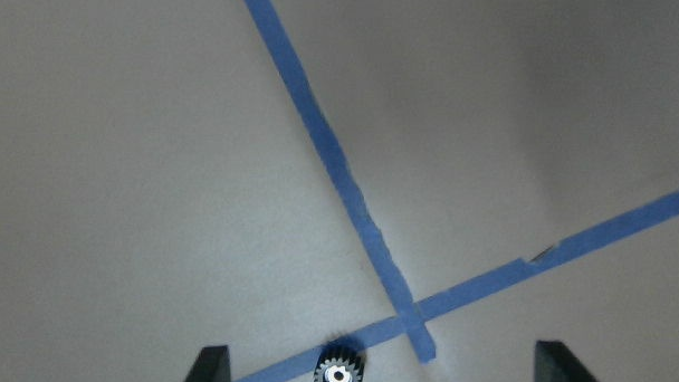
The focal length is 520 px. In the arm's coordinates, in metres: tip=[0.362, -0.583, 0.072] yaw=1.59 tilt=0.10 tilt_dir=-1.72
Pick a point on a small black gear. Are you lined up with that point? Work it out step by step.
Small black gear: pixel (340, 368)
Where the gripper would land: (384, 289)
Gap right in the image ~ -0.021 m
Gap up in the image ~ -0.037 m
Image right, in the arm's axes = (cos(yaw), sin(yaw)) = (cos(1.59), sin(1.59)) = (-0.019, 1.000)
Image up, in the arm's axes = (-sin(yaw), cos(yaw)) = (-1.000, -0.019)
Move = gap right * image right + gap up * image up = -0.021 * (-0.019, 1.000) + (-0.037) * (-1.000, -0.019) = (0.037, -0.020) m
New position = tip + move = (0.362, -0.583) + (0.037, -0.020) = (0.399, -0.603) m
Distance to move = sqrt(0.037**2 + (-0.020)**2) = 0.042 m
Lined up (within 0.02 m)? 0.042 >= 0.02, so no
